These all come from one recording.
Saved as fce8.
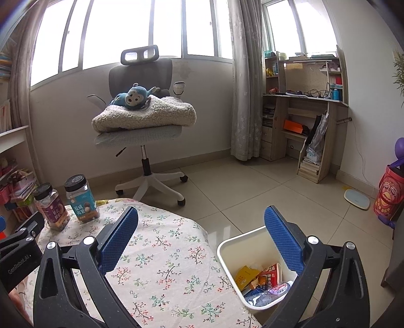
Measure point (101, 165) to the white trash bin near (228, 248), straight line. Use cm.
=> 128.6 cm
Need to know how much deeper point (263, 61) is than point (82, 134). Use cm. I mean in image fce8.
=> 40.9 cm
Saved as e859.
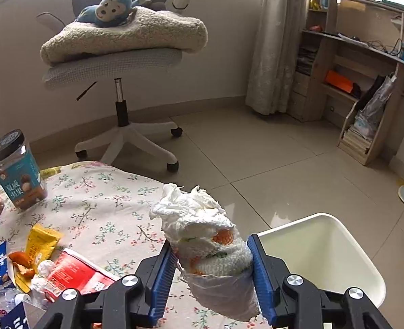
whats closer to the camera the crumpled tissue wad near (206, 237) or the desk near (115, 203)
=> the crumpled tissue wad
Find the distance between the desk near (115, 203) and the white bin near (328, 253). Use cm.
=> 44.8 cm
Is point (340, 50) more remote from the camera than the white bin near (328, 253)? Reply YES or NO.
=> YES
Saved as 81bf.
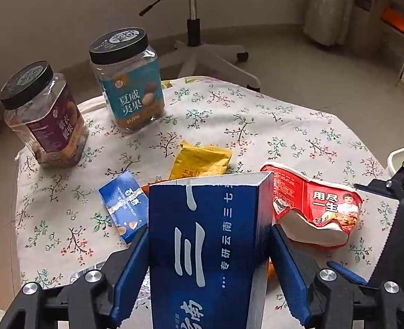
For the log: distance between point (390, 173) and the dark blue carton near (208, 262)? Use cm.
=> 40.9 cm
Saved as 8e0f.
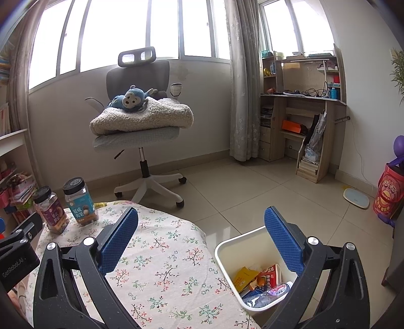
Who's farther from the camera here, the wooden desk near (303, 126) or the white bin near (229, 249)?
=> the wooden desk
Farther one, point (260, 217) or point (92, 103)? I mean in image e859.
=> point (92, 103)
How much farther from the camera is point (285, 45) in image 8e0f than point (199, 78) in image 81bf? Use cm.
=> 78.7 cm
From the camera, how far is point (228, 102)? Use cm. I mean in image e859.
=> 151.6 cm
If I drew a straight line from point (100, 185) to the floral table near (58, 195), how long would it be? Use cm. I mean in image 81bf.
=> 7.6 cm
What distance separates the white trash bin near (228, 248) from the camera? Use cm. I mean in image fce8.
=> 38.0 cm
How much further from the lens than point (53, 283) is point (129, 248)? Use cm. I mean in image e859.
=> 11.6 cm
